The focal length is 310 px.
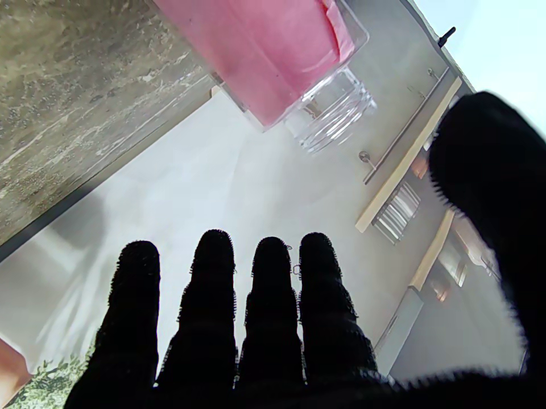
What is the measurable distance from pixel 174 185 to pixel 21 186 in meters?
0.30

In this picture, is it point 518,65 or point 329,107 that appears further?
point 518,65

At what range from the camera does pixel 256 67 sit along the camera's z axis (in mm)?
147

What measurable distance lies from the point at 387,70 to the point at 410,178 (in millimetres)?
316

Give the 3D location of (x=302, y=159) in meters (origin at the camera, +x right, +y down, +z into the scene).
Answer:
(0.066, -0.102, 0.700)

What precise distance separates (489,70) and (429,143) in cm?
40.5

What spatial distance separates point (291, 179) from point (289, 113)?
0.52 metres

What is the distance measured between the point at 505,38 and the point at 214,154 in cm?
96.0

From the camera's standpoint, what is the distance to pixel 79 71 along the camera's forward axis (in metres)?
0.19

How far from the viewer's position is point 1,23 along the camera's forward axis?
121 mm

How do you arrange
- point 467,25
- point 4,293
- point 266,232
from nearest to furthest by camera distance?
point 4,293 → point 266,232 → point 467,25

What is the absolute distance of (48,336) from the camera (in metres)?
0.45

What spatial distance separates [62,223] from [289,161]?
43.6 centimetres

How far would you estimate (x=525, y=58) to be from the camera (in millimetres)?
927

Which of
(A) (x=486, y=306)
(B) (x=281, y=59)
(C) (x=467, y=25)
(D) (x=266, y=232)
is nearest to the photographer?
(B) (x=281, y=59)

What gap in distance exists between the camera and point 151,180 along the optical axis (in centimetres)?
55.6

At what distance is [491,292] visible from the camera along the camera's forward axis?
33.72 inches

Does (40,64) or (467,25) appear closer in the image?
(40,64)

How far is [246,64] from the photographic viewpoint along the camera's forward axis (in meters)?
0.15

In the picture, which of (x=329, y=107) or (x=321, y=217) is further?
(x=321, y=217)

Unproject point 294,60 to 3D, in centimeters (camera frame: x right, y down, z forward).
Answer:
(1.0, -6.5, 14.0)

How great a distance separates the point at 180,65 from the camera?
31.4 centimetres

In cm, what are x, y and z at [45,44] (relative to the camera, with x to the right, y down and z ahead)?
(-11.2, -7.9, 15.0)
